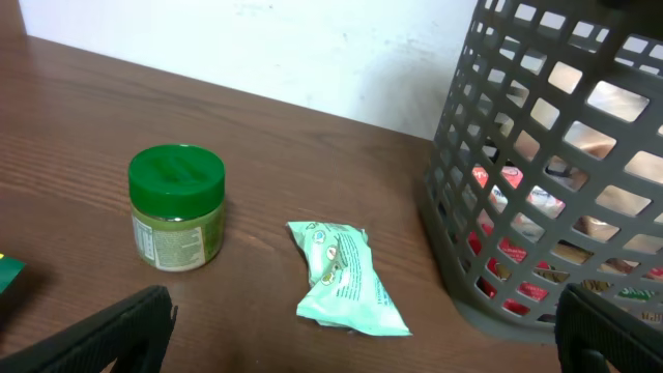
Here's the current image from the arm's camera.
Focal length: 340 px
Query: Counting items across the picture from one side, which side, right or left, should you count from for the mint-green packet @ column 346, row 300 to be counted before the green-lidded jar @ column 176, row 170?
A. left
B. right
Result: B
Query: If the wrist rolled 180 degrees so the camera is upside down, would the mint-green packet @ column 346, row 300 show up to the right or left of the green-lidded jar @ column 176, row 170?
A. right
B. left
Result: B
